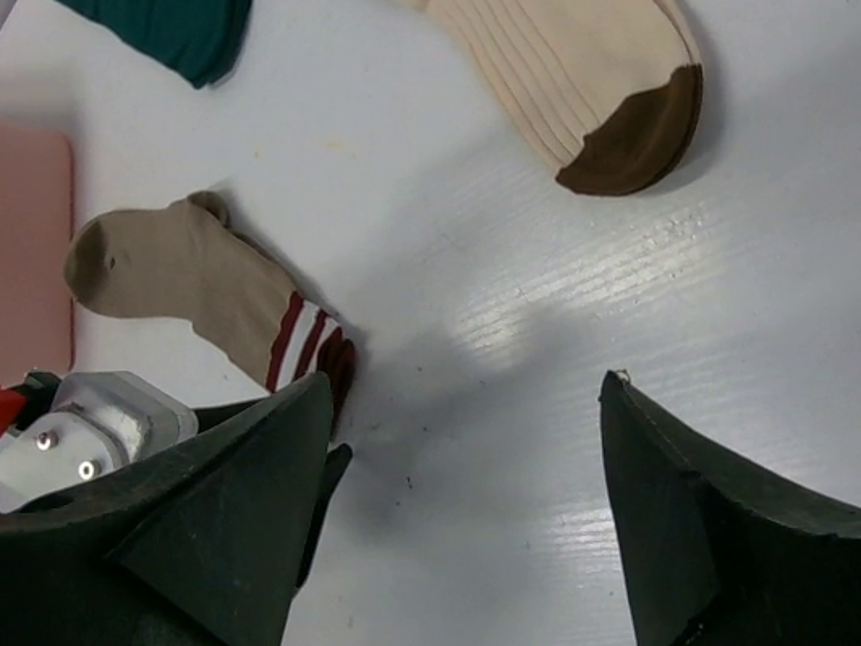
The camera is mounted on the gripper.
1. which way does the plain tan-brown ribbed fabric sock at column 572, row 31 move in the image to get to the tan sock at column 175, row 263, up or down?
Down
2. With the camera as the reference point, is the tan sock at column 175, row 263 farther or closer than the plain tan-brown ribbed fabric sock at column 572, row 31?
Farther
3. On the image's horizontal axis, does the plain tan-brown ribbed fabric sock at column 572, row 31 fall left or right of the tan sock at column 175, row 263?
Right
